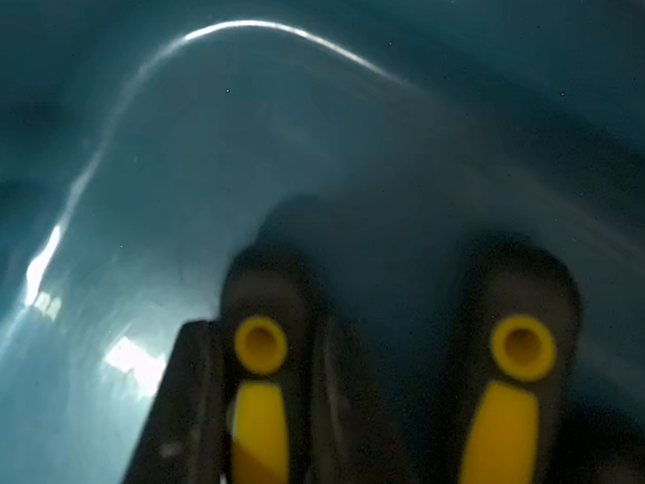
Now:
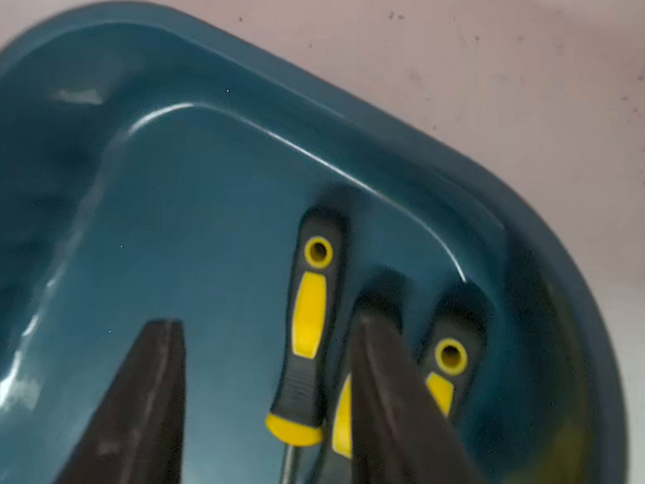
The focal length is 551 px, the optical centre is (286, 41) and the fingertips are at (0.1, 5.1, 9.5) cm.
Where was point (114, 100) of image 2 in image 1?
[102, 11]
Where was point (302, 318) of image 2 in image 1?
[483, 472]
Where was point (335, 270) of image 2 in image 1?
[557, 386]
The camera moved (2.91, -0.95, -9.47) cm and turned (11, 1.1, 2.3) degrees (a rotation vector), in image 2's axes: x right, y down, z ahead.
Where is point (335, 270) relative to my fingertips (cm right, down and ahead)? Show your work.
Same point in image 1: (557, 386)
Lens distortion: small
Corrected for the turn = (557, 386) rotated by (-11, -1.1, -2.3) degrees = (603, 537)
Parallax in x = 603 − 335 = 268 px
Pixels from centre = 603 − 286 = 317 px
Depth = (focal length × move right − pixels from centre × move ahead) ÷ parallax = (551 × 2.91 − 317 × (-9.47)) ÷ 268 = (1603.41 − (-3001.99)) ÷ 268 = 4605.4 ÷ 268 = 17.2 cm
Right of the camera ≈ 1.5 cm
Down from the camera ≈ 6.7 cm
From the fingertips = (right, down, depth) − fingertips = (1.5, 6.7, 17.2) − (0.1, 5.1, 9.5) = (1.4, 1.6, 7.7) cm
If I closed now, would that point be between the fingertips? no
